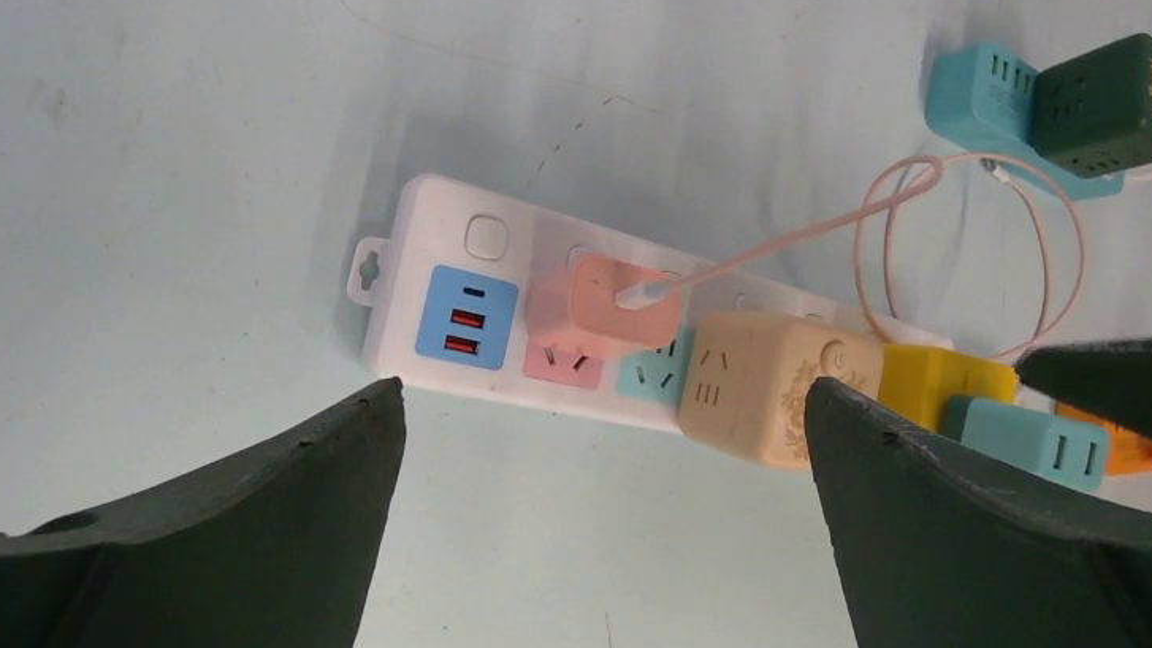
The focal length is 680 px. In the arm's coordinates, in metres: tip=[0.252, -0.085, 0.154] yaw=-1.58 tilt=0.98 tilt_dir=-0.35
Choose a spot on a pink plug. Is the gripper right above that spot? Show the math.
Pink plug: pixel (579, 322)
Spot straight below the gripper: (465, 368)
Offset right in the picture: about 0.027 m
Offset up in the picture: about 0.017 m
Picture right, in the arm's axes = (cos(yaw), sin(yaw)) = (cos(-1.58), sin(-1.58)) = (-0.009, -1.000)
Picture up, in the arm's axes = (-sin(yaw), cos(yaw)) = (1.000, -0.009)
Move = offset right * picture right + offset up * picture up = 0.027 * (-0.009, -1.000) + 0.017 * (1.000, -0.009) = (0.017, -0.027) m
Target = tip + move = (0.252, -0.085) + (0.017, -0.027) = (0.269, -0.112) m
Distance to move = sqrt(0.017^2 + (-0.027)^2) = 0.032 m
Lined up (within 0.02 m)? 0.032 >= 0.02, so no
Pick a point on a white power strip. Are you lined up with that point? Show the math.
White power strip: pixel (477, 243)
Spot straight below the gripper: (465, 368)
Offset right in the picture: about 0.005 m
Offset up in the picture: about 0.047 m
Picture right, in the arm's axes = (cos(yaw), sin(yaw)) = (cos(-1.58), sin(-1.58)) = (-0.009, -1.000)
Picture up, in the arm's axes = (-sin(yaw), cos(yaw)) = (1.000, -0.009)
Move = offset right * picture right + offset up * picture up = 0.005 * (-0.009, -1.000) + 0.047 * (1.000, -0.009) = (0.047, -0.005) m
Target = tip + move = (0.252, -0.085) + (0.047, -0.005) = (0.299, -0.090) m
Distance to move = sqrt(0.047^2 + (-0.005)^2) = 0.047 m
Lined up (within 0.02 m)? 0.047 >= 0.02, so no
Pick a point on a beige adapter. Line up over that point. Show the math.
Beige adapter: pixel (761, 355)
Spot straight below the gripper: (465, 368)
Offset right in the picture: about 0.099 m
Offset up in the picture: about 0.004 m
Picture right, in the arm's axes = (cos(yaw), sin(yaw)) = (cos(-1.58), sin(-1.58)) = (-0.009, -1.000)
Picture up, in the arm's axes = (-sin(yaw), cos(yaw)) = (1.000, -0.009)
Move = offset right * picture right + offset up * picture up = 0.099 * (-0.009, -1.000) + 0.004 * (1.000, -0.009) = (0.003, -0.099) m
Target = tip + move = (0.252, -0.085) + (0.003, -0.099) = (0.255, -0.184) m
Distance to move = sqrt(0.003^2 + (-0.099)^2) = 0.099 m
Already lined up (within 0.02 m)? 0.099 >= 0.02, so no
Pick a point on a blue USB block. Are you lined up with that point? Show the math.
Blue USB block: pixel (1051, 445)
Spot straight below the gripper: (465, 368)
Offset right in the picture: about 0.188 m
Offset up in the picture: about -0.029 m
Picture right, in the arm's axes = (cos(yaw), sin(yaw)) = (cos(-1.58), sin(-1.58)) = (-0.009, -1.000)
Picture up, in the arm's axes = (-sin(yaw), cos(yaw)) = (1.000, -0.009)
Move = offset right * picture right + offset up * picture up = 0.188 * (-0.009, -1.000) + (-0.029) * (1.000, -0.009) = (-0.031, -0.188) m
Target = tip + move = (0.252, -0.085) + (-0.031, -0.188) = (0.221, -0.273) m
Distance to move = sqrt((-0.031)^2 + (-0.188)^2) = 0.191 m
Lined up (within 0.02 m)? 0.191 >= 0.02, so no
